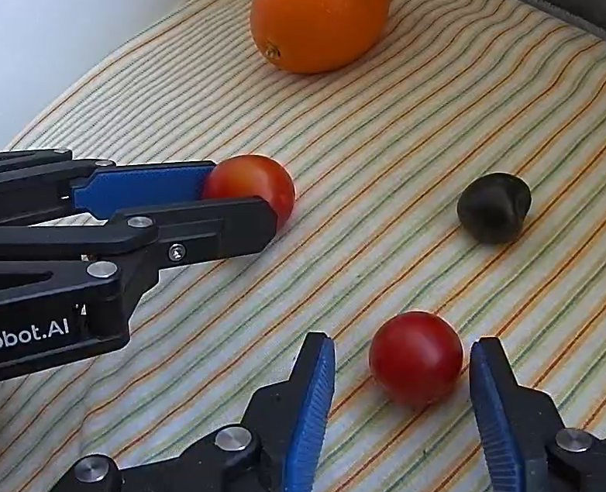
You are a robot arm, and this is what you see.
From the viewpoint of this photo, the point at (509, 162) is 6.0 inches away.
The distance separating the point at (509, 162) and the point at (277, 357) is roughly 4.1 inches.
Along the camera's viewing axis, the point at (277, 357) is 5.8 inches out.
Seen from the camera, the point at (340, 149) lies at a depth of 7.3 inches.
